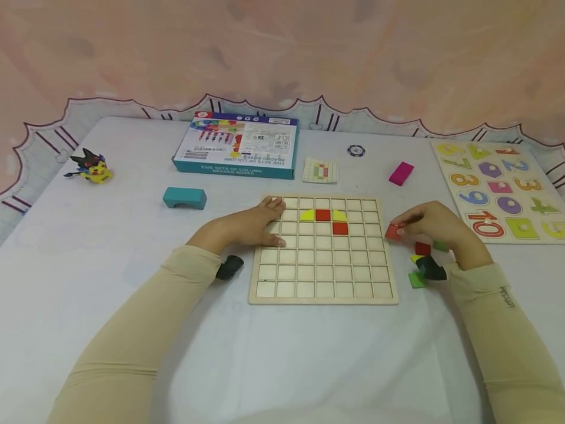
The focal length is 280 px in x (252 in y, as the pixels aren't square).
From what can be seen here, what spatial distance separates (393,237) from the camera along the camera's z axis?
45.0cm

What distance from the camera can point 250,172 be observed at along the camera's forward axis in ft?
1.819

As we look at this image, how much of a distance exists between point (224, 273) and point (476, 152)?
0.603 metres

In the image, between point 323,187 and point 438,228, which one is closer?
point 438,228

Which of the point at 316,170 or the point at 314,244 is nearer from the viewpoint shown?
the point at 314,244

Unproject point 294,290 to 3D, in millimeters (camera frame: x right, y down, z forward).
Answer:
(19, 131, 425)

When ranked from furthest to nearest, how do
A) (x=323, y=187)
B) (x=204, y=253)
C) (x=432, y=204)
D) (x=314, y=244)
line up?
(x=323, y=187) > (x=314, y=244) > (x=432, y=204) > (x=204, y=253)

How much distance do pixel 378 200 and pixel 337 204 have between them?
81 millimetres

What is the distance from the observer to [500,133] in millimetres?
602

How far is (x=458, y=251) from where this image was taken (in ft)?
1.191

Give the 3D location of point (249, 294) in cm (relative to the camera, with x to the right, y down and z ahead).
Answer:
(-4.8, 13.4, 42.5)

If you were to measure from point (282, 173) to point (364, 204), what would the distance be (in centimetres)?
17.1

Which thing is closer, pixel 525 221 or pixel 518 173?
pixel 525 221

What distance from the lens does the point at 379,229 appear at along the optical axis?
0.482 meters

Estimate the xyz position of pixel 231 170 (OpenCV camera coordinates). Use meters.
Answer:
(-0.096, -0.087, 0.556)

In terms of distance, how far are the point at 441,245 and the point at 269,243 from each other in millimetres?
287

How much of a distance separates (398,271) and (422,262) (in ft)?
0.145

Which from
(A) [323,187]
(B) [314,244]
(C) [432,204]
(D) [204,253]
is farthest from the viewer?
(A) [323,187]

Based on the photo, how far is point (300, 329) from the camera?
0.393m

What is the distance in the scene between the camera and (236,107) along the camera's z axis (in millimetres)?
622

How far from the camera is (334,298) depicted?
41.4 centimetres

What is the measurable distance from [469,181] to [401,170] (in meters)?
0.145

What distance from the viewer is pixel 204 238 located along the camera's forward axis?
384 millimetres
